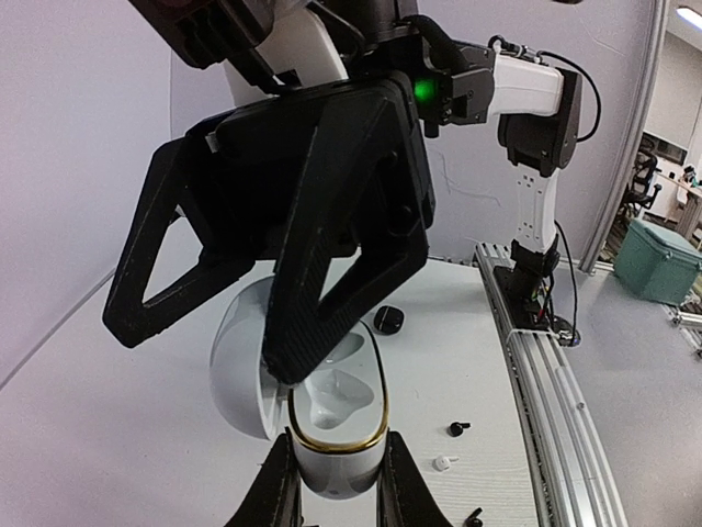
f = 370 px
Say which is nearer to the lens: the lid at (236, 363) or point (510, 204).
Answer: lid at (236, 363)
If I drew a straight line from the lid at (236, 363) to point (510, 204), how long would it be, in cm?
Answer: 83.2
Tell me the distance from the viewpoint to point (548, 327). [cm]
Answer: 59.7
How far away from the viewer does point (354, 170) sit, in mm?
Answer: 95
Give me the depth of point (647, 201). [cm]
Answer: 332.3
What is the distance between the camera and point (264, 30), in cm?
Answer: 10.3
